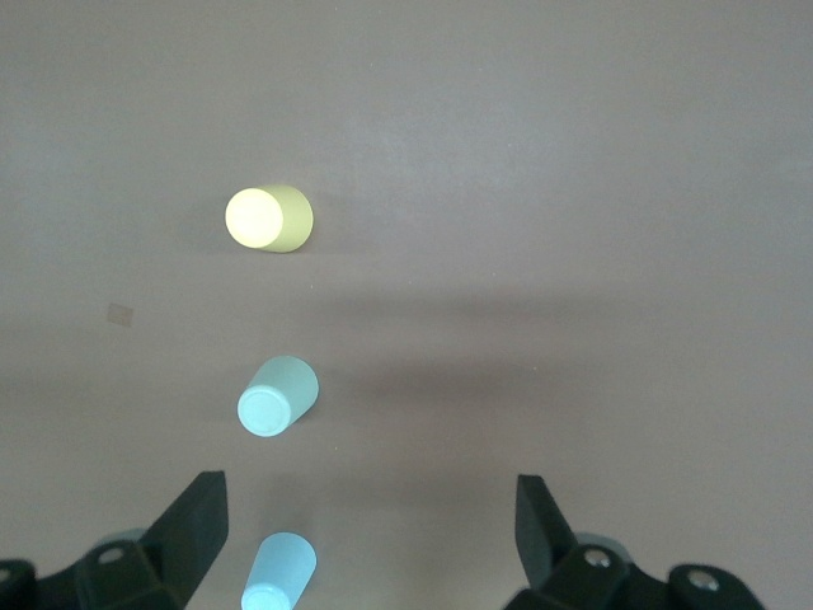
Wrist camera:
Prompt: How far is the blue cup seen at (283, 388) displaced sideways from the gripper fingers (m)? Roughly is fine. Use signs: + is right.
Response: -0.12

Prompt: Estimate how much forward motion is left before the fingertips draw even with the blue cup seen at (283, 388). [m] Roughly is fine.
Response: 0.34

